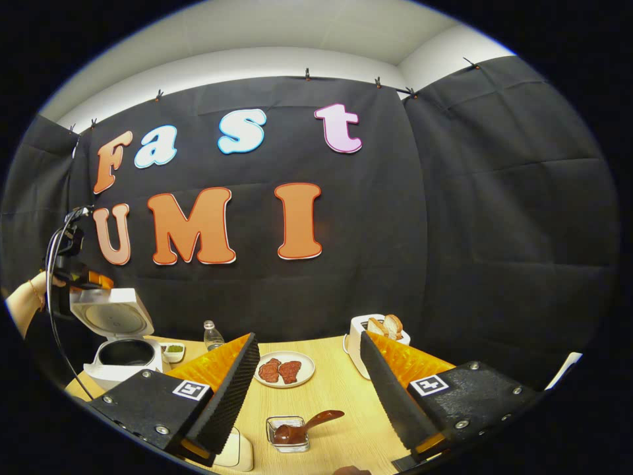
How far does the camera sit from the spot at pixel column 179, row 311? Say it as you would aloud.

twenty-eight inches

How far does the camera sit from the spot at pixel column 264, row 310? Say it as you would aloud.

thirty-one inches

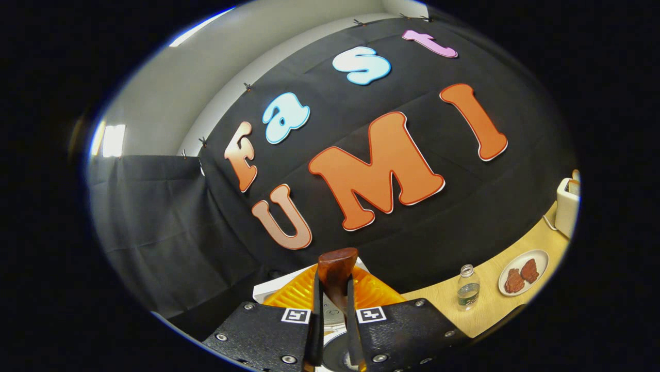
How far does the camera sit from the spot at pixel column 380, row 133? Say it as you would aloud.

eighteen inches

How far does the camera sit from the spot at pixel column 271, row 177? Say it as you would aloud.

twenty-six inches

